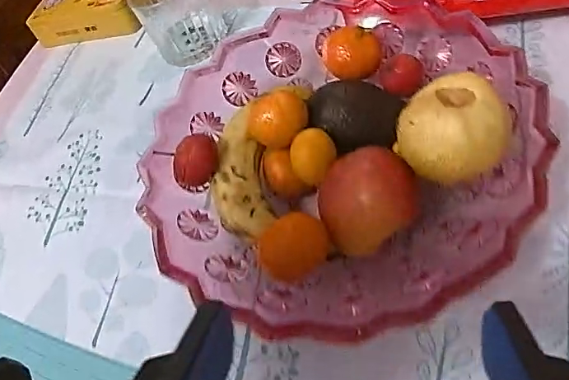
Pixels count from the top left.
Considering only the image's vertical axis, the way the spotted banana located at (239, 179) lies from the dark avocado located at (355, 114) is down.
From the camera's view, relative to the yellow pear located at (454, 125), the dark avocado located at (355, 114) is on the left.
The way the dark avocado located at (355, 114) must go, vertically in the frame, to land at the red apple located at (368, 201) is down.
